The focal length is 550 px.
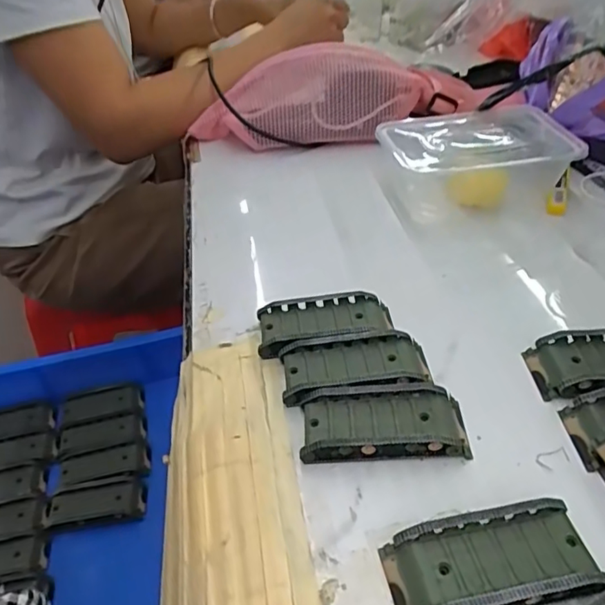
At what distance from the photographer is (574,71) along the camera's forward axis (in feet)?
1.861

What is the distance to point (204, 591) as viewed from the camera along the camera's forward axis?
265 mm

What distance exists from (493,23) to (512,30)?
0.049m

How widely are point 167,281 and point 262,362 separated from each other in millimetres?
489

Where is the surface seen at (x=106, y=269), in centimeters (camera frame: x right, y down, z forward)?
(-28.9, -4.9, 80.8)

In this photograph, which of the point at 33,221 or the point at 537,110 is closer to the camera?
the point at 537,110

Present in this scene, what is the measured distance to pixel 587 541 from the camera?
0.885 ft

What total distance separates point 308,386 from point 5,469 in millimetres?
441

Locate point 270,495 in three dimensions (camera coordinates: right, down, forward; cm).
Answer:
(-1.8, 10.8, 30.6)

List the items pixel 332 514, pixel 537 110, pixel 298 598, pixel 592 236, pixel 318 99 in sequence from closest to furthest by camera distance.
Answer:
pixel 298 598
pixel 332 514
pixel 592 236
pixel 537 110
pixel 318 99

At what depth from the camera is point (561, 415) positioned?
0.338 m

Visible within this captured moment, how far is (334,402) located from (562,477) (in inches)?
5.27

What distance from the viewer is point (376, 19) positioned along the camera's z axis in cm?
97.9

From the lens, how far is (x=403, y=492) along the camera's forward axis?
304mm

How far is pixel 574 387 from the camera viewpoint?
0.339 metres

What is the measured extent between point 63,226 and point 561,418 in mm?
689

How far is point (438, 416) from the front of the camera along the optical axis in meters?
0.328

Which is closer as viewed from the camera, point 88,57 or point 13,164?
point 88,57

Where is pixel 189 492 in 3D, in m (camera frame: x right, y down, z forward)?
(-0.063, 0.107, 0.308)

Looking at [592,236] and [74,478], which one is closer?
[592,236]

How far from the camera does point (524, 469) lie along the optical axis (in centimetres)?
31.0

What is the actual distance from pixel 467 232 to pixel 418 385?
0.238 m

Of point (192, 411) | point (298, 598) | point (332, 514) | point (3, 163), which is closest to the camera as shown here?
point (298, 598)
